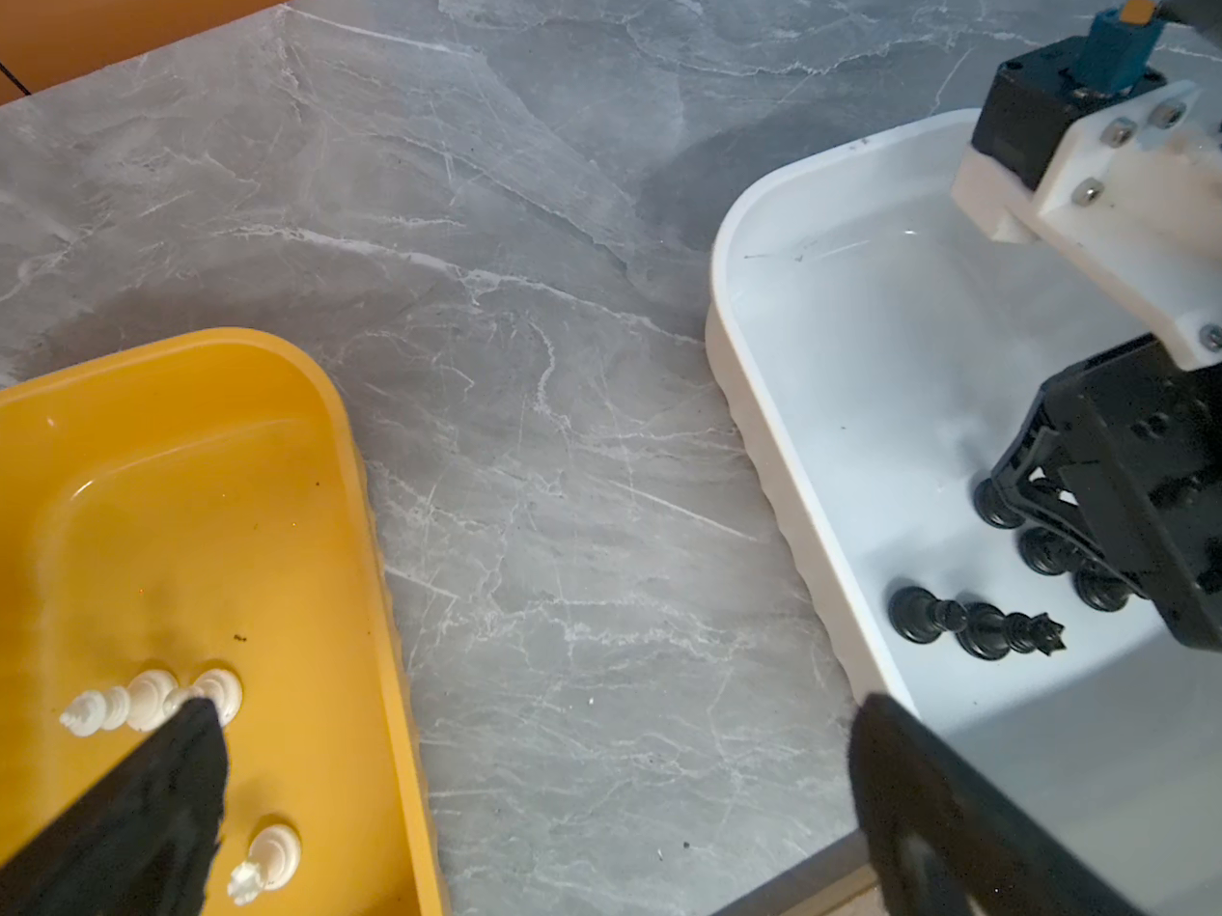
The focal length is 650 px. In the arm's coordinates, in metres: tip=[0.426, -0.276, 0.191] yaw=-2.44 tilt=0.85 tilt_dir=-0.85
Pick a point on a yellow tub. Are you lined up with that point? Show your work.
Yellow tub: pixel (117, 499)
Spot straight below the gripper: (541, 681)
Error right in the picture ~ -0.180 m
Error up in the picture ~ 0.067 m
Picture right, in the arm's axes = (cos(yaw), sin(yaw)) = (cos(-2.44), sin(-2.44)) = (-0.764, -0.645)
Picture up, in the arm's axes = (-sin(yaw), cos(yaw)) = (0.645, -0.764)
Move = error right * picture right + error up * picture up = -0.180 * (-0.764, -0.645) + 0.067 * (0.645, -0.764) = (0.181, 0.065) m
Target = tip + move = (0.426, -0.276) + (0.181, 0.065) = (0.607, -0.211) m
Length of the move = sqrt(0.181**2 + 0.065**2) = 0.192 m
Lined up (within 0.02 m)? 0.192 >= 0.02, so no
